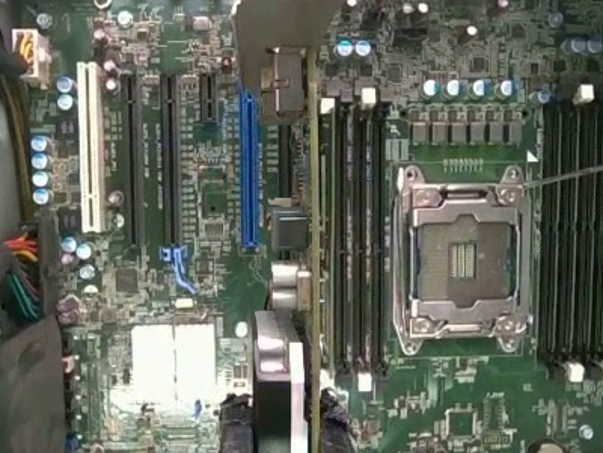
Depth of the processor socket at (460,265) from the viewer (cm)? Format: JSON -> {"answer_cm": 33.0}
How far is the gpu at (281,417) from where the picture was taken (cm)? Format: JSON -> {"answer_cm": 12.9}
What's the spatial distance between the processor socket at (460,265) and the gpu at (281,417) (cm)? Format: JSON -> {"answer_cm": 22.2}
